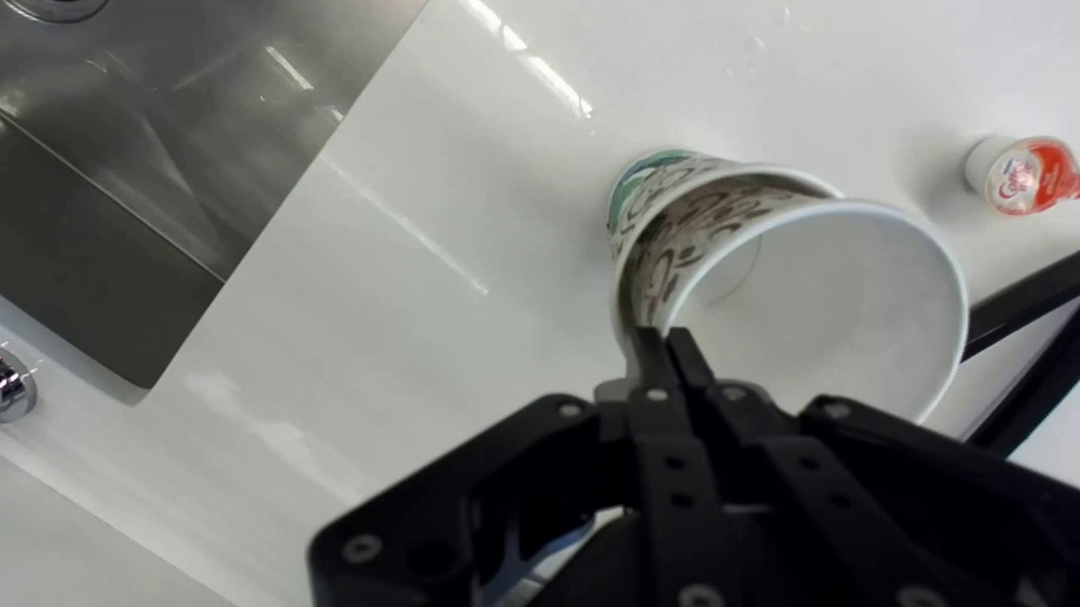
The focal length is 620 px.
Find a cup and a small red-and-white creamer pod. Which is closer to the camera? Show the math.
Cup: pixel (828, 304), depth: about 22.4 cm
Small red-and-white creamer pod: pixel (1021, 174), depth: about 26.5 cm
Comparison: 22.4 < 26.5
Closer to the camera: cup
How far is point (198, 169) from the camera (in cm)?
50.1
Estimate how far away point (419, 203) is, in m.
0.321
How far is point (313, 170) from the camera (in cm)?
31.9
